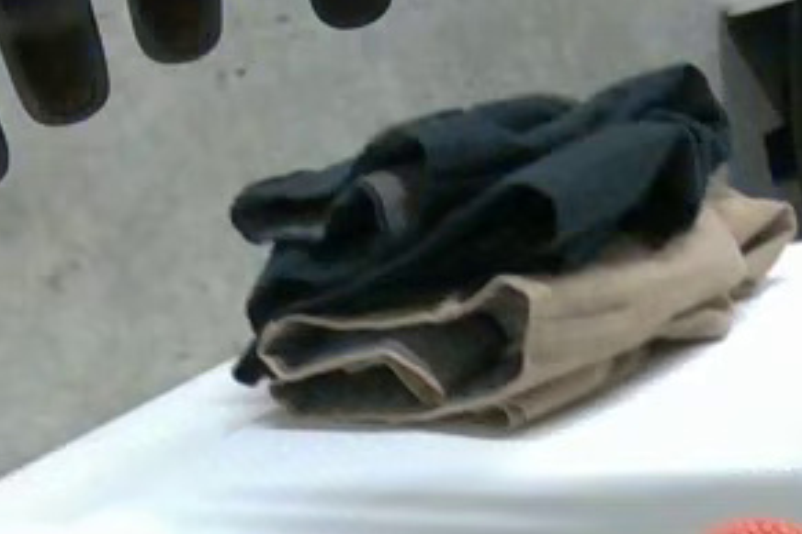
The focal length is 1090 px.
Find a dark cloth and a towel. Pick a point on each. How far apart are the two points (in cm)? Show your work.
Dark cloth: at (525, 185), depth ≈ 43.3 cm
Towel: at (519, 350), depth ≈ 46.5 cm
Gap across the image ≈ 6.4 cm
Depth gap = 46.5 - 43.3 = 3.2 cm
Straight-line distance = √(gap across the image² + depth gap²) = √(6.4² + 3.2²) = 7.2 cm
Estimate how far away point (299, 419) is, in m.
0.611
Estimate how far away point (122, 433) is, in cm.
71.8
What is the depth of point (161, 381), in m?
0.810
